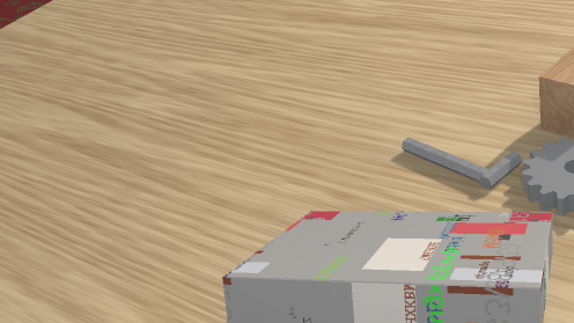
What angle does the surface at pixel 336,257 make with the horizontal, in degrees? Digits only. 25
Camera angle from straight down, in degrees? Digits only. 57
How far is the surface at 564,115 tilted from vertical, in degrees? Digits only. 0
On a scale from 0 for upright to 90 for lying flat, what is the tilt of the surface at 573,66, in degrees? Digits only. 90
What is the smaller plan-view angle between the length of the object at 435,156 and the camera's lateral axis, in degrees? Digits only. 51
